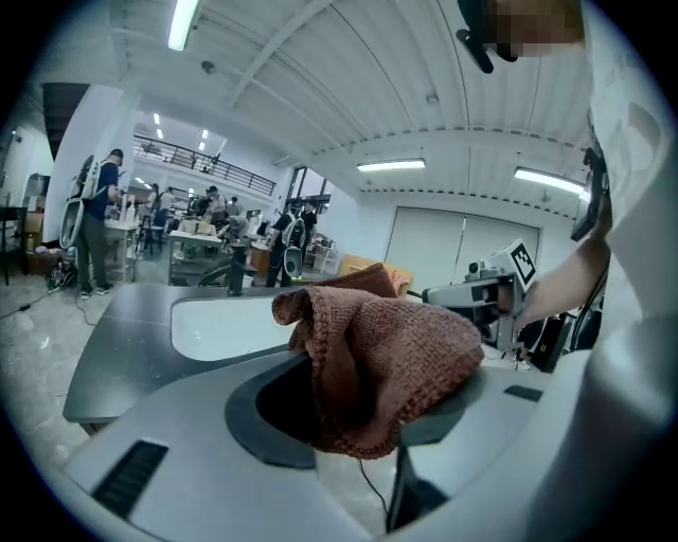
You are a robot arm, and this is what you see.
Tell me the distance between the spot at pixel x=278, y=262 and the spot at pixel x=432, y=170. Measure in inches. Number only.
128.1

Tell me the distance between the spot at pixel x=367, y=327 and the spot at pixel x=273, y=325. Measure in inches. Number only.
16.9

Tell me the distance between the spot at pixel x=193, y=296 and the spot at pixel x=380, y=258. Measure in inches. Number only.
156.8

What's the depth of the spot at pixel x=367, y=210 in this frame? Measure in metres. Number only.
4.371

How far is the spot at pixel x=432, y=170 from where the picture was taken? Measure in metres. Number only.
2.520

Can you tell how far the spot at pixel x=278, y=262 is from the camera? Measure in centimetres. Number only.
245.1

